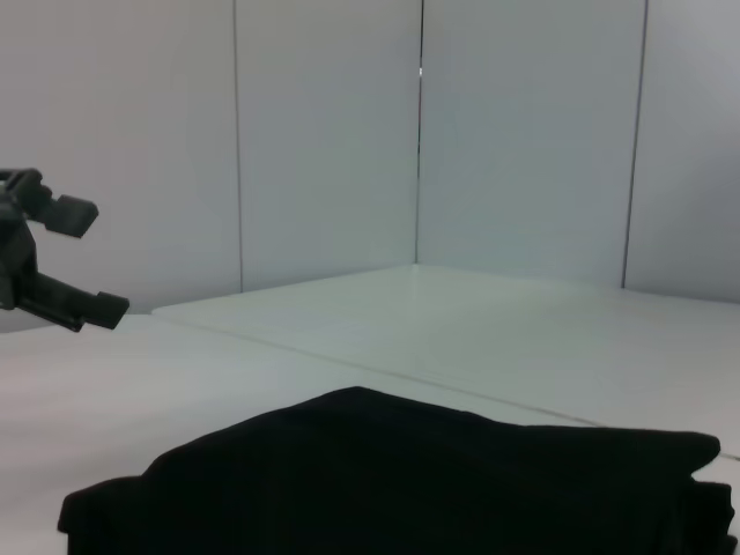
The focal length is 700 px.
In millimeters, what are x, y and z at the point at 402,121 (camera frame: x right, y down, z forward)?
(48, -287, 1282)

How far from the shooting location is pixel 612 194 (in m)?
1.080

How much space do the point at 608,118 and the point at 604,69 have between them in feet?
0.239

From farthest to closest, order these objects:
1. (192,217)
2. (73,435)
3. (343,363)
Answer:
(192,217), (343,363), (73,435)

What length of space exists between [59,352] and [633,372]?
0.563 metres

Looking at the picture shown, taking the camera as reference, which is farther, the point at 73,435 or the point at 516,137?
the point at 516,137

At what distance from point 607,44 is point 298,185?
517mm

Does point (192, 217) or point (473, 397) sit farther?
point (192, 217)

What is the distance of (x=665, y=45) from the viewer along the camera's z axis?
100.2 centimetres

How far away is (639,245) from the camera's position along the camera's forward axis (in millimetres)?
1062

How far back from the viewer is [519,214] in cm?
119.1

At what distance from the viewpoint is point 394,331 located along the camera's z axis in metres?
0.813

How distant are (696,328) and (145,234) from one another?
711mm

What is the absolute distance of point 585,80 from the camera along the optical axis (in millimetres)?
1087

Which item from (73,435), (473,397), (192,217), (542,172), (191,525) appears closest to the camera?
(191,525)

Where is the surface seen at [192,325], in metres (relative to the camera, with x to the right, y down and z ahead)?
(-0.221, 0.056, 0.842)

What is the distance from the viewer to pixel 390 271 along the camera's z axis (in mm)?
1265

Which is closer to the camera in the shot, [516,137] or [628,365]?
[628,365]

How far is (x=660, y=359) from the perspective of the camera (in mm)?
704

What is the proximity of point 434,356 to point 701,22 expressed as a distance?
2.085 feet

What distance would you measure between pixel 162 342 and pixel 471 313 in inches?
15.21

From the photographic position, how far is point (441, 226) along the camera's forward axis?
1.306 m

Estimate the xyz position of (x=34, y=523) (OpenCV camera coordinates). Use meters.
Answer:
(-0.181, 0.129, 0.373)
